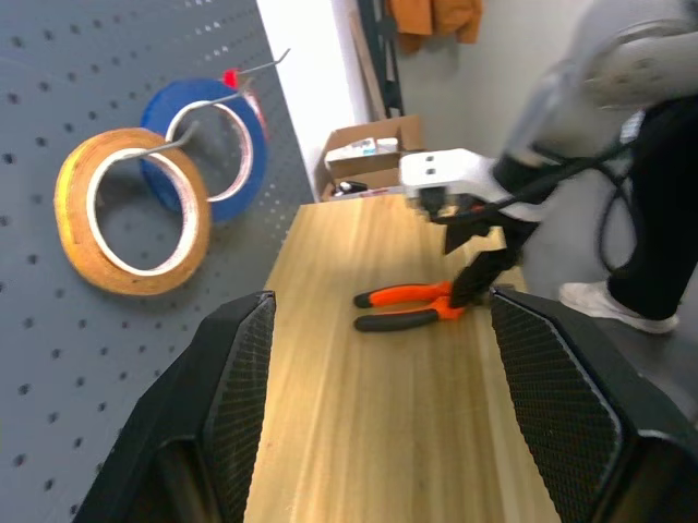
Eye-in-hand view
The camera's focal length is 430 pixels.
The camera sees the point at <426, 299> at a depth of 42.2 centimetres.
The camera's distance to the point at <477, 294> comes out to 36.7 centimetres.
The z-distance from the camera to the point at <243, 138> is 38.1 centimetres.
The range from the camera to the point at <31, 34> is 23.7 centimetres.
Between the point at <57, 305> and the point at <337, 488>, the one that lies farther from the camera is the point at <337, 488>.
